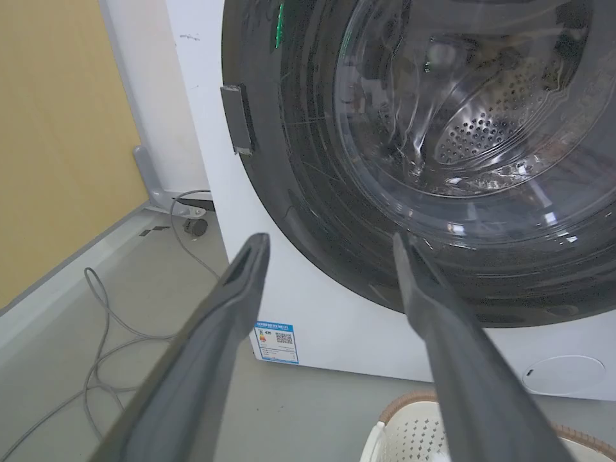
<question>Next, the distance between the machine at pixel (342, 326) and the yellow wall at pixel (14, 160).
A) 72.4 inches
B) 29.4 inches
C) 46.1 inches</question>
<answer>B)</answer>
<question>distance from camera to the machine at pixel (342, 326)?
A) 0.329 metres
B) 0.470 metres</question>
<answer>B)</answer>
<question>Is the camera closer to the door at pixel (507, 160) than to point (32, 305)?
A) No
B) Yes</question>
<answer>B)</answer>
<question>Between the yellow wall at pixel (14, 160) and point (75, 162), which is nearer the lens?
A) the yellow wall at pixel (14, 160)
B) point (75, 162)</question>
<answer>A)</answer>
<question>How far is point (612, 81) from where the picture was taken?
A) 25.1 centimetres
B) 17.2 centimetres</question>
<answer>A)</answer>
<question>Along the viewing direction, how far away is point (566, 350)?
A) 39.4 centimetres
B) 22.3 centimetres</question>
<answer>A)</answer>
